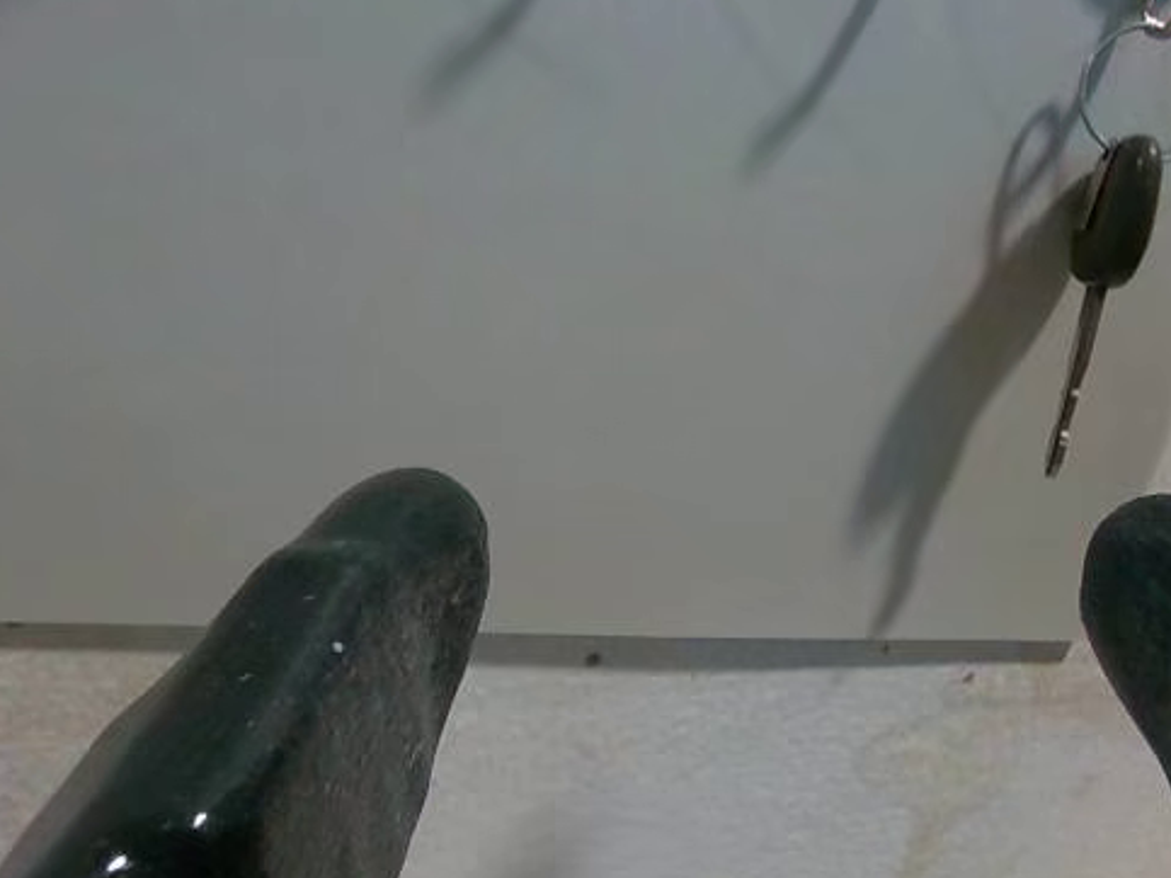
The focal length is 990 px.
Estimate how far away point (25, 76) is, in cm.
15.3
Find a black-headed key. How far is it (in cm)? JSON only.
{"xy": [1116, 219], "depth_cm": 21.2}
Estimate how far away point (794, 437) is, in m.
0.229
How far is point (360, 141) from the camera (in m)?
0.173
